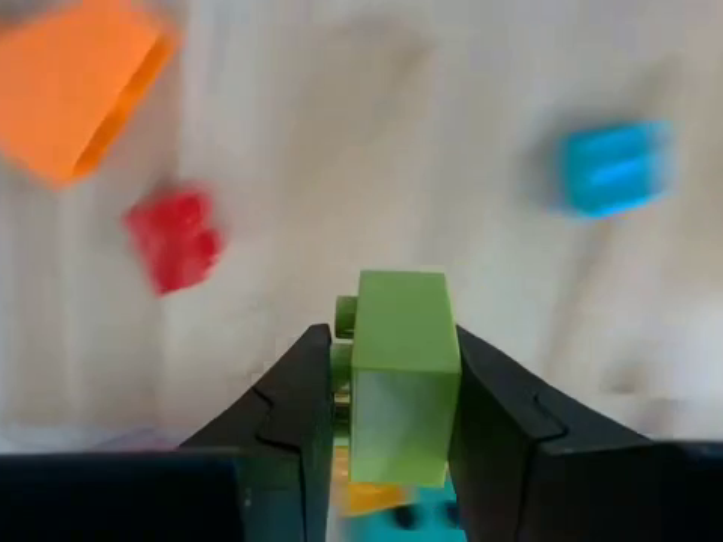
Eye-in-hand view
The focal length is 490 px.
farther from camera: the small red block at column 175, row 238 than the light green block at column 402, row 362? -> yes
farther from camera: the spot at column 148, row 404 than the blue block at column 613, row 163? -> yes
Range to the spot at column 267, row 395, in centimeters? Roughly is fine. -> The spot at column 267, row 395 sits about 7cm away.
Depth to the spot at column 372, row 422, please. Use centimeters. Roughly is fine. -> Approximately 9cm.
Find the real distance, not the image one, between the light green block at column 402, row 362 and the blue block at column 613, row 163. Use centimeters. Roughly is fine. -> My estimate is 15cm.
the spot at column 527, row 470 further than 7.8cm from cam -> no
